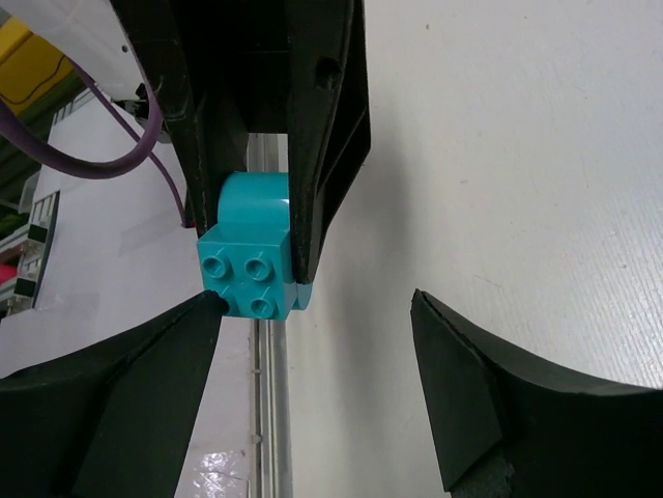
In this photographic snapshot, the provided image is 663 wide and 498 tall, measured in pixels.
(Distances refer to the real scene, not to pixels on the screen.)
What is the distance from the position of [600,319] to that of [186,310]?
278 millimetres

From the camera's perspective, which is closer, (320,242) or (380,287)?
(320,242)

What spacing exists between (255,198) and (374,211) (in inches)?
9.86

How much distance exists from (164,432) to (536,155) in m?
0.340

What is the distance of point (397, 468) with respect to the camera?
0.315m

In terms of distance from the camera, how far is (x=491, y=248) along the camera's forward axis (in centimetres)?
33.0

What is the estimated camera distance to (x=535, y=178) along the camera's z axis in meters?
0.329

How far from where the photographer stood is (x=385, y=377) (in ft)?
1.126

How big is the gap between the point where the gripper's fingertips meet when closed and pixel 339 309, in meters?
0.241

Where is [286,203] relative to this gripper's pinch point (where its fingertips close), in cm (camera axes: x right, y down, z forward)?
(-1.2, -3.7, 1.0)

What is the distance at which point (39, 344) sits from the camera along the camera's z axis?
0.666m

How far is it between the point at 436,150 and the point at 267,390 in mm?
285

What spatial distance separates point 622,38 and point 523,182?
14.0cm

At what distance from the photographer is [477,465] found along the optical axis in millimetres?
85

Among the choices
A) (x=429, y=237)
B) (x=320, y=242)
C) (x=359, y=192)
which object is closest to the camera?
(x=320, y=242)

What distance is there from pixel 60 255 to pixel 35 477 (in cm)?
79.7

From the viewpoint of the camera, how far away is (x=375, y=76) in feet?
1.502

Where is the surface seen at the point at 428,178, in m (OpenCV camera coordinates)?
(0.091, -0.071, 0.381)

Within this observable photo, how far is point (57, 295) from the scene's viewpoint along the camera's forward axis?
2.254 ft

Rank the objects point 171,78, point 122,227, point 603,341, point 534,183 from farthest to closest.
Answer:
point 122,227 → point 534,183 → point 603,341 → point 171,78

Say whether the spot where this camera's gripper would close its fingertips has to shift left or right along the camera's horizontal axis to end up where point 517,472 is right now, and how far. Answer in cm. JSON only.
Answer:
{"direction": "right", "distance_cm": 3.8}

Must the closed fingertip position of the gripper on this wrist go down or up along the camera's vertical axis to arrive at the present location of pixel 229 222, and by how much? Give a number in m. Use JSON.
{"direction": "up", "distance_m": 0.030}

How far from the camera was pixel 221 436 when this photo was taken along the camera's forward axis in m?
0.411

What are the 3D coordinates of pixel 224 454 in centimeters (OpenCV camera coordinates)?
(-10.7, 19.9, 40.2)

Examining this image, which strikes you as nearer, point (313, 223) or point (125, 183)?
point (313, 223)

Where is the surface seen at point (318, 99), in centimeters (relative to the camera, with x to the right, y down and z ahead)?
(-0.5, -5.3, 13.8)

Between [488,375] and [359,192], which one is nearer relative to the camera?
[488,375]
